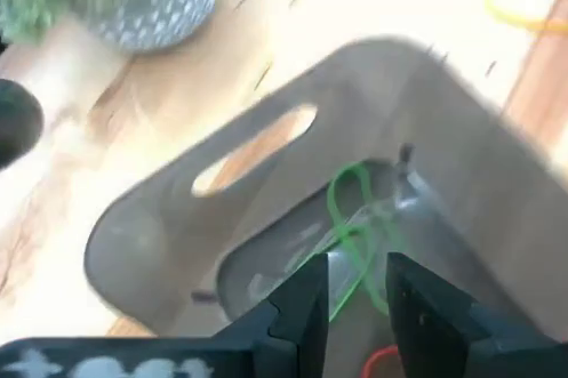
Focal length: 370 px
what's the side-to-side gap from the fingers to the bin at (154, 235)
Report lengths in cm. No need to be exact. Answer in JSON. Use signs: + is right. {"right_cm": -11}
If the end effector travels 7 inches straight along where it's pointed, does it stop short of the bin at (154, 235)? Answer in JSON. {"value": false}
